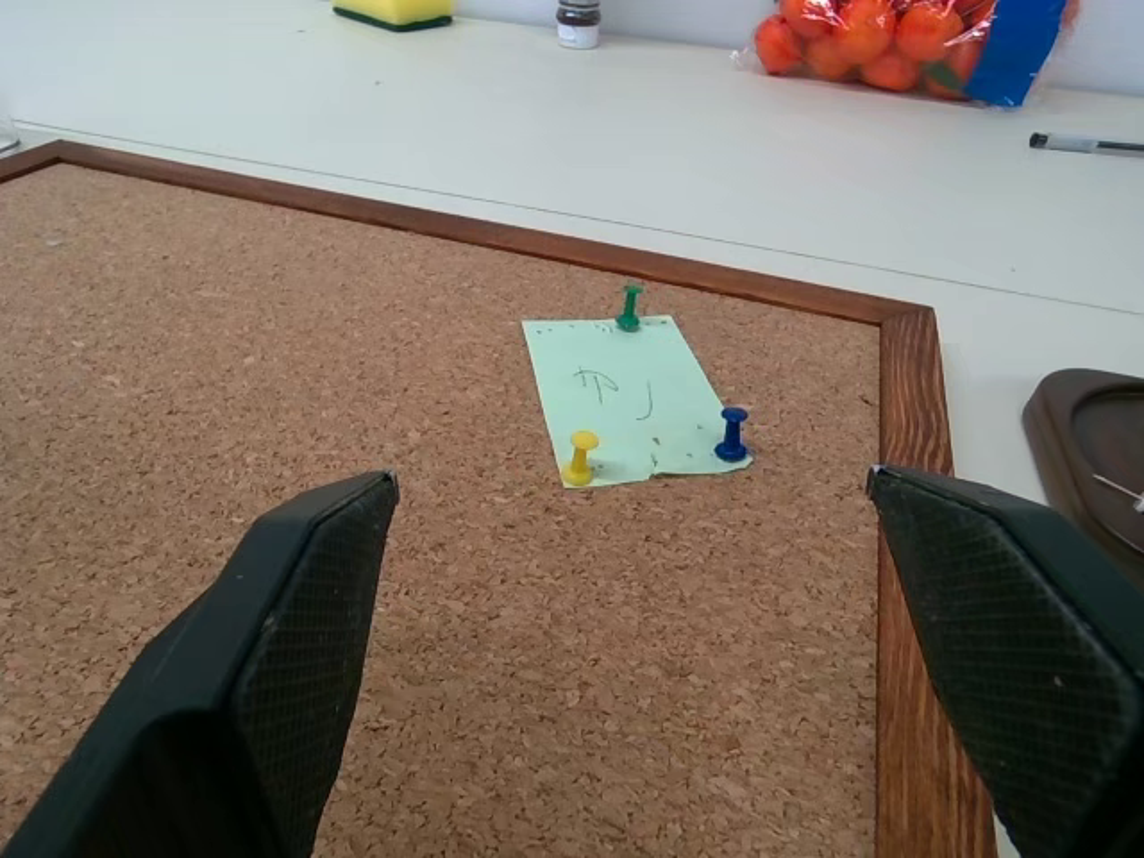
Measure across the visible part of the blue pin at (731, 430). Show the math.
Physical span: about 1.4 cm
Endpoints: (731, 406), (731, 462)
Apparent span = 462 - 406 = 56 px
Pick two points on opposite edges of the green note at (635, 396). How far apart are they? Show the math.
Physical span: about 5.0 cm
Endpoints: (544, 407), (711, 387)
Apparent span = sqrt((711 - 544)^2 + (407 - 387)^2) = 168 px
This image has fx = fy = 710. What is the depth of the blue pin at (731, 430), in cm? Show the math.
Distance from the camera = focal length * physical span / apparent span = 710 * 1.4 / 56 = 17.7 cm
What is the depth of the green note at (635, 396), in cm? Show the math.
Distance from the camera = focal length * physical span / apparent span = 710 * 5.0 / 168 = 21.1 cm
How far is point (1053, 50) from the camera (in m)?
0.56
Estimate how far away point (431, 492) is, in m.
0.17
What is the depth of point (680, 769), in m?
0.12
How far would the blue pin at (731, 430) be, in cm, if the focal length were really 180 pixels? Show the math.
Distance from the camera = focal length * physical span / apparent span = 180 * 1.4 / 56 = 4.5 cm
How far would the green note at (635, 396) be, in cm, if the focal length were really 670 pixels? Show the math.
Distance from the camera = focal length * physical span / apparent span = 670 * 5.0 / 168 = 19.9 cm
